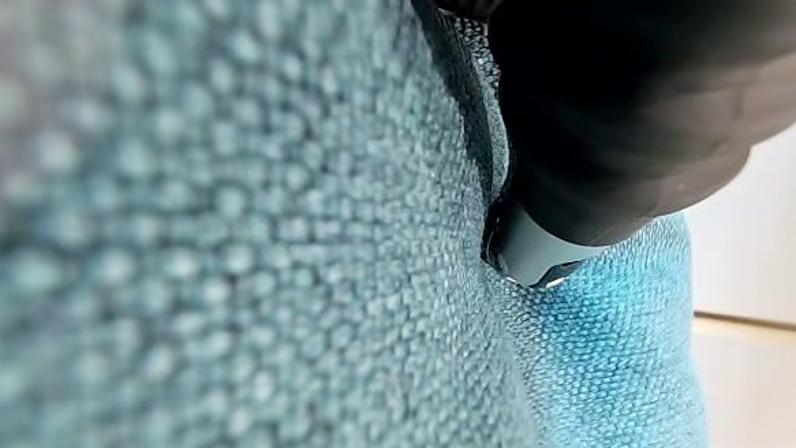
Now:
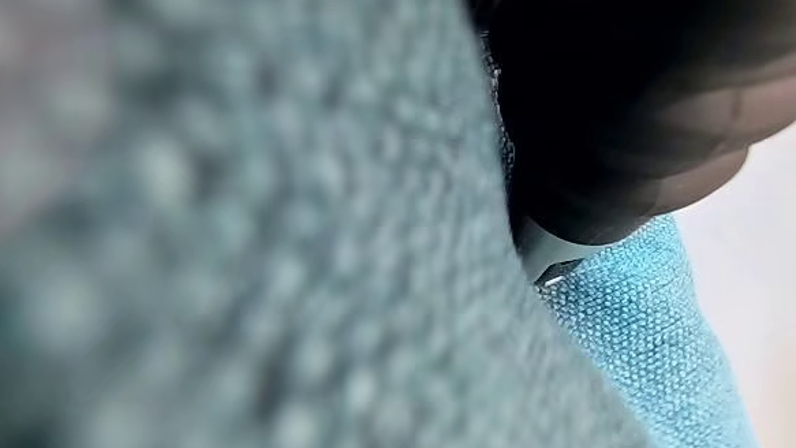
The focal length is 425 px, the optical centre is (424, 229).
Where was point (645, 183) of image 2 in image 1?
on the gripper
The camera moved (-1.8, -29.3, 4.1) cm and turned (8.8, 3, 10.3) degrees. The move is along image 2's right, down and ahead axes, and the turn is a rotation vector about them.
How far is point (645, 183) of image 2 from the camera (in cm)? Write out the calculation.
In image 1: it moves with the camera, so can't triangulate
Estimated depth ≈ 6.3 cm
